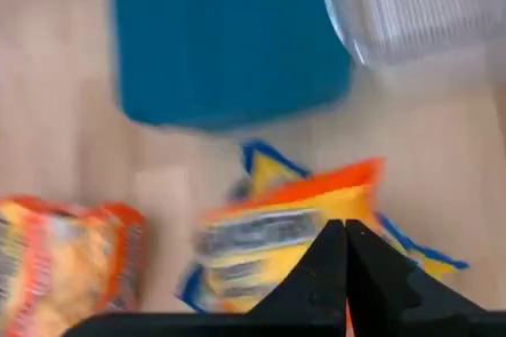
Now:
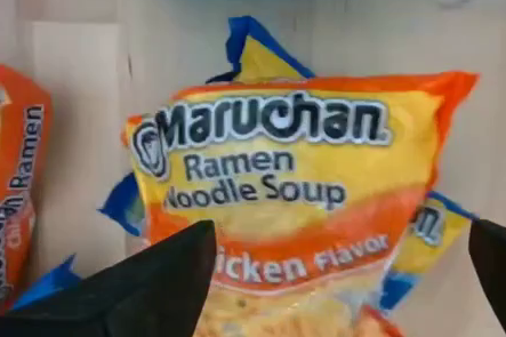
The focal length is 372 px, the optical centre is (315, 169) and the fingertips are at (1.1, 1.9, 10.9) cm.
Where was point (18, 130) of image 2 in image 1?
[127, 243]
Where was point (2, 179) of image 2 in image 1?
[118, 279]
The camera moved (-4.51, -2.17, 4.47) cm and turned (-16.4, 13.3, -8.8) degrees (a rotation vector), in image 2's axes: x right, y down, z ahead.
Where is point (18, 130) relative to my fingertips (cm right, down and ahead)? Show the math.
In image 1: (127, 243)
Lens distortion: small
With the camera's turn undone = (127, 243) rotated by (16.4, -13.3, 8.8) degrees = (1, 97)
Shift in y = 97 - 130 = -33 px
Pixels from centre = 97 - 169 = -72 px
Depth = (focal length · move down - pixels from centre · move ahead) / shift = (372 · (-2.17) - (-72) · 4.47) / (-33) = (-807.24 - (-321.84)) / (-33) = -485.4 / (-33) = 14.7 cm
Right of the camera ≈ -11.9 cm
Down from the camera ≈ -1.5 cm
From the fingertips = (right, down, depth) - fingertips = (-11.9, -1.5, 14.7) - (1.1, 1.9, 10.9) = (-13.0, -3.4, 3.8) cm
Between the fingers? no
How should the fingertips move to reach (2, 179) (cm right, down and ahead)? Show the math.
In image 1: (118, 279)
Lens distortion: small
With the camera's turn undone = (118, 279) rotated by (16.4, -13.3, 8.8) degrees = (-10, 136)
Shift in y = 136 - 179 = -43 px
Pixels from centre = 136 - 169 = -33 px
Depth = (focal length · move down - pixels from centre · move ahead) / shift = (372 · (-2.17) - (-33) · 4.47) / (-43) = (-807.24 - (-147.51)) / (-43) = -659.73 / (-43) = 15.3 cm
Right of the camera = (x - centre x) · depth / focal length = (2 - 315) · 15.3 / 372 = -12.9 cm
Down from the camera = (y - centre y) · depth / focal length = (179 - 169) · 15.3 / 372 = 0.4 cm
From the fingertips = (right, down, depth) - fingertips = (-12.9, 0.4, 15.3) - (1.1, 1.9, 10.9) = (-14.0, -1.5, 4.4) cm
Between the fingers? no
